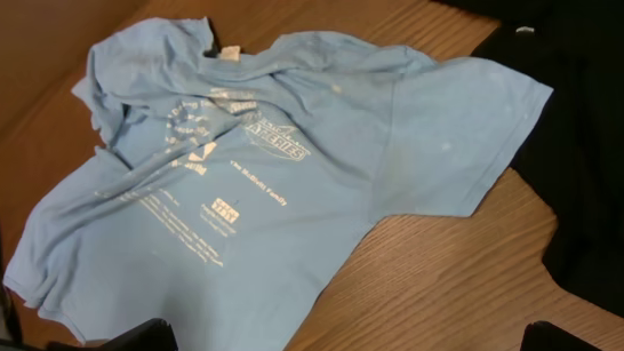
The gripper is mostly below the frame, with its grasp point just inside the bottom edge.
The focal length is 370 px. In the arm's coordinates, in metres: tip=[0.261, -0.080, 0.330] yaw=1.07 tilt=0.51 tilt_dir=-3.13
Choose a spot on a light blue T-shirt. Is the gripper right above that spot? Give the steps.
Light blue T-shirt: pixel (313, 137)
Spot straight below the gripper: (428, 238)
Offset right in the picture ≈ -0.140 m
Offset up in the picture ≈ 0.122 m
Picture right, in the arm's axes = (cos(yaw), sin(yaw)) = (cos(1.07), sin(1.07)) = (0.480, 0.877)
Picture up, in the arm's axes = (-sin(yaw), cos(yaw)) = (-0.877, 0.480)
Move = offset right × picture right + offset up × picture up = -0.140 × (0.480, 0.877) + 0.122 × (-0.877, 0.480) = (-0.174, -0.064) m
Goal = tip + move = (0.261, -0.080) + (-0.174, -0.064) = (0.087, -0.144) m
Length of the move = √((-0.174)² + (-0.064)²) = 0.185 m
Lined up (within 0.02 m)? 0.185 ≥ 0.02, so no
